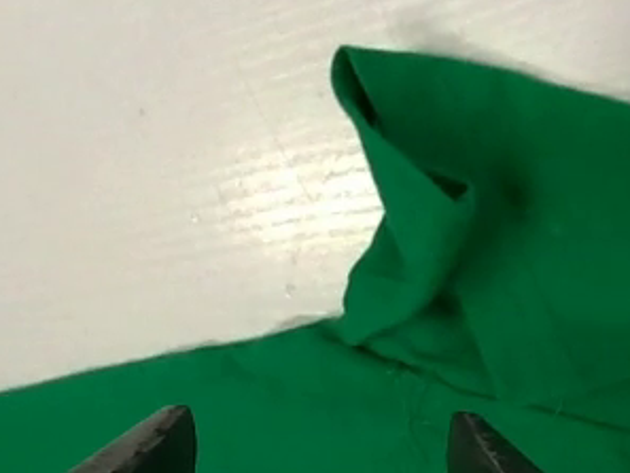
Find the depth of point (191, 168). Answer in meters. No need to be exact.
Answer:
~0.28 meters.
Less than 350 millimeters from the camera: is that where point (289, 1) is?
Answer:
Yes.
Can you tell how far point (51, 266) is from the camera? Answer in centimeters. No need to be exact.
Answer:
~32 centimeters.
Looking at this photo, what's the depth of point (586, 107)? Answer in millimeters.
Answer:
~208 millimeters.
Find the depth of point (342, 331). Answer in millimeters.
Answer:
~247 millimeters.
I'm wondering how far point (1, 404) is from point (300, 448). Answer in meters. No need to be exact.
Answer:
~0.14 meters.
